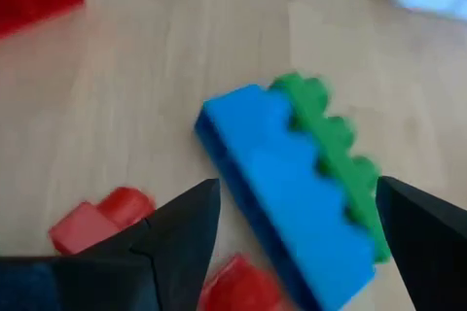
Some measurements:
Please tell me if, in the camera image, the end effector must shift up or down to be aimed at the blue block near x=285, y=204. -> down
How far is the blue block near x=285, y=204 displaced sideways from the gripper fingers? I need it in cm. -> 0.2 cm left
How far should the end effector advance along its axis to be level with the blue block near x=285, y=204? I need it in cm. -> about 4.6 cm
